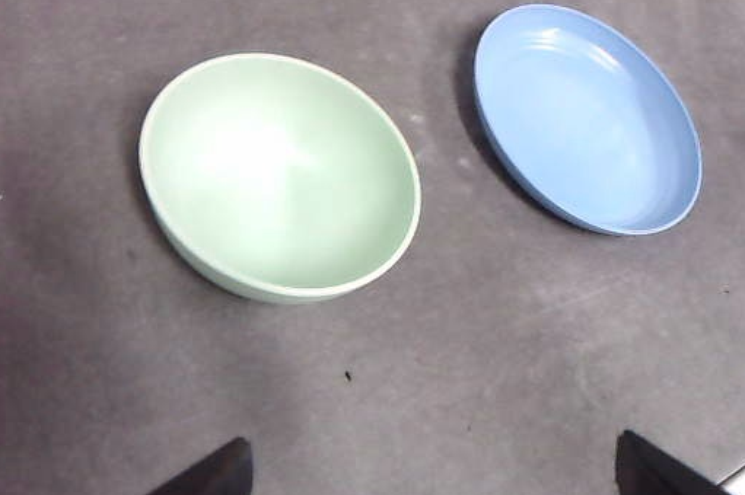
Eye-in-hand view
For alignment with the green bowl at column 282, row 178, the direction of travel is left.
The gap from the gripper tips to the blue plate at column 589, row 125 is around 44.1cm.
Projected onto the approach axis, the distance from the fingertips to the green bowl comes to 27.1cm.
